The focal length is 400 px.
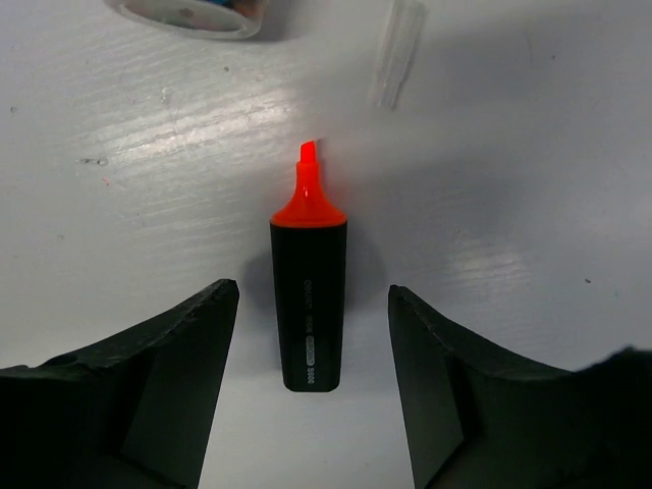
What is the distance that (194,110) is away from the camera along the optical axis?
5.58 inches

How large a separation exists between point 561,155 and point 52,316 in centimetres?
21.3

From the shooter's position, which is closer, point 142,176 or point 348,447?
point 142,176

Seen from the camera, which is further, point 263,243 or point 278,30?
point 263,243

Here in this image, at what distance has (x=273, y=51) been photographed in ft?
0.44

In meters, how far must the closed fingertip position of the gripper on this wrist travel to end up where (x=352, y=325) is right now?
0.03

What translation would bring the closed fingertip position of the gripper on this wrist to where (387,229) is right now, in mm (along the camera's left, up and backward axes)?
(-30, 24, -5)

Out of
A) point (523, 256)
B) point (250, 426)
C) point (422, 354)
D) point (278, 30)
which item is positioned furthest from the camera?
point (250, 426)

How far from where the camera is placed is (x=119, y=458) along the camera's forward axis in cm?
6.8

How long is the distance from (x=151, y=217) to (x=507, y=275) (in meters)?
0.14

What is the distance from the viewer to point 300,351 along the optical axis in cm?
15.7

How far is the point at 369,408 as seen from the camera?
0.18 m

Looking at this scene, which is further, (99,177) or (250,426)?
(250,426)

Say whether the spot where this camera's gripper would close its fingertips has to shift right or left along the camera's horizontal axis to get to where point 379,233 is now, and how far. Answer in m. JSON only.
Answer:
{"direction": "right", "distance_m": 0.027}

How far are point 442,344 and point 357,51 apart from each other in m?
0.10

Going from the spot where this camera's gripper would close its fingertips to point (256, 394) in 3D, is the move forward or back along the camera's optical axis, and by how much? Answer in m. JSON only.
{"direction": "forward", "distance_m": 0.030}

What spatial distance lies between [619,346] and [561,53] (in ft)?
0.40

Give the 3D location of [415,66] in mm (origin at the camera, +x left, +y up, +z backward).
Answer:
(-30, 62, -136)

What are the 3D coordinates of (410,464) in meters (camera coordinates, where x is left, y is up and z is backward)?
(-0.022, -0.057, -0.105)

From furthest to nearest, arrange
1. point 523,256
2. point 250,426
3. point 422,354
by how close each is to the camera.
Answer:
point 250,426
point 523,256
point 422,354

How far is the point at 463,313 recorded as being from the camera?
6.49 inches

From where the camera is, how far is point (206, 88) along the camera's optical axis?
139 millimetres

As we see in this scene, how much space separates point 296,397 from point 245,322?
0.04 metres

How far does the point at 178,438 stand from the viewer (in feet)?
0.30

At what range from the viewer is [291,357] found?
0.520 feet

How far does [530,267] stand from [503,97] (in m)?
0.07

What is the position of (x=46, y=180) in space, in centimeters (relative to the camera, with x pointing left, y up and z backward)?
(10.6, 2.6, -15.0)
